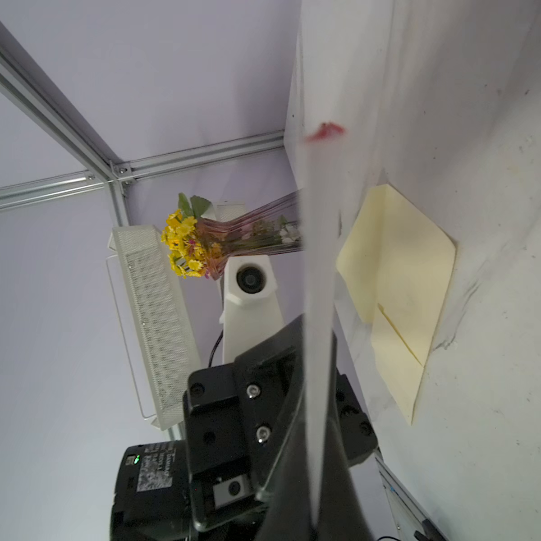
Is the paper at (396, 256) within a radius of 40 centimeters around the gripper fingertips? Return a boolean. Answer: true
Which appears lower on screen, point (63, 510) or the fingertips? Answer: point (63, 510)
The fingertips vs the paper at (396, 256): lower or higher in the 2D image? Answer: lower
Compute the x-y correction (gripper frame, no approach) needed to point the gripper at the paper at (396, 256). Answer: 9.4 centimeters to the right, then 5.9 centimeters down
